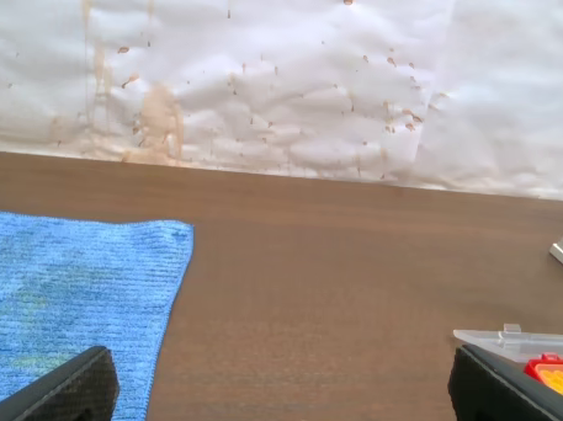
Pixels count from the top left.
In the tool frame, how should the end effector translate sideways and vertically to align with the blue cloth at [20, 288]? 0.229 meters left / 0.127 meters down
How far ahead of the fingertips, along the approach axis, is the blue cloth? 0.193 meters
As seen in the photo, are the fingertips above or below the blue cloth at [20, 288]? below
